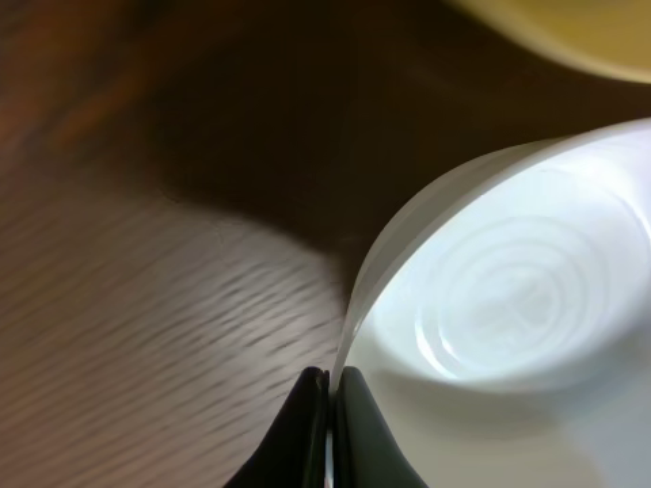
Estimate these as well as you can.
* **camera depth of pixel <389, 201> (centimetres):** 12
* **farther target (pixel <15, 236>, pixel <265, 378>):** pixel <265, 378>
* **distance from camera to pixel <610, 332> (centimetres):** 13
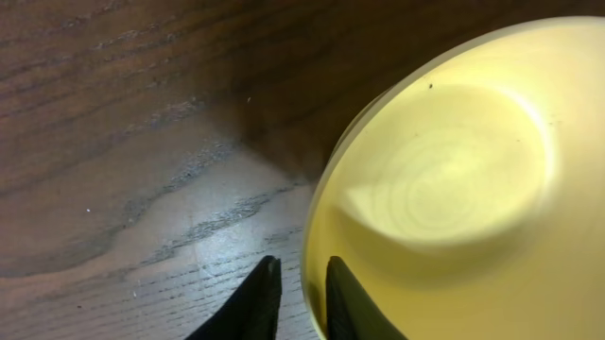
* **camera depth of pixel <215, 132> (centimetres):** 12
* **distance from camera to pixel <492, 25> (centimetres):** 11
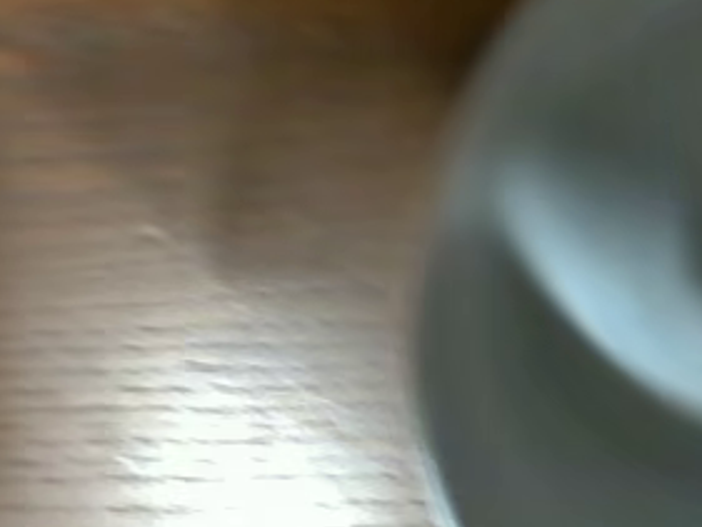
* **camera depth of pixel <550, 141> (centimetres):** 13
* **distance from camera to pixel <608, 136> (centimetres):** 13
